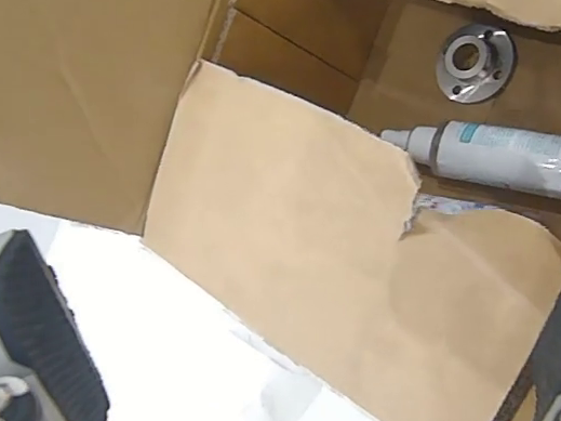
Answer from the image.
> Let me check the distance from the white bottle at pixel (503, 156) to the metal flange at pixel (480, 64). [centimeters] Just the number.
6.8
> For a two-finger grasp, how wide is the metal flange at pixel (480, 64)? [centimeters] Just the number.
5.1
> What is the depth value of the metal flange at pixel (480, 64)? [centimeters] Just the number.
34.1
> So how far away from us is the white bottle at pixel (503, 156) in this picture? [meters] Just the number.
0.322
